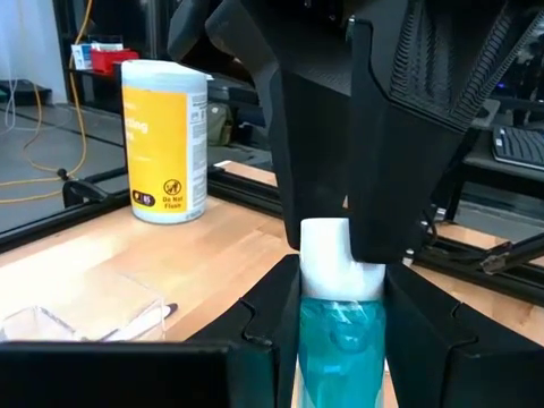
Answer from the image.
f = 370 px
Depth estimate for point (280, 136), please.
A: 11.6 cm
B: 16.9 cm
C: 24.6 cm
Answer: A
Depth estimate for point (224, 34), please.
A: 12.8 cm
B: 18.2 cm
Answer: A
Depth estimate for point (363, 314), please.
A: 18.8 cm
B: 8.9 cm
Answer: B
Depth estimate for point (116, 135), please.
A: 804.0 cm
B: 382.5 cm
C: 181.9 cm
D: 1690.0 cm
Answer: B
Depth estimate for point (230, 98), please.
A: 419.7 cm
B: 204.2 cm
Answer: B
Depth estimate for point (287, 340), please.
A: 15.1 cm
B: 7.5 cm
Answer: B
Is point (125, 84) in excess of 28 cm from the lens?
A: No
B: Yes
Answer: B
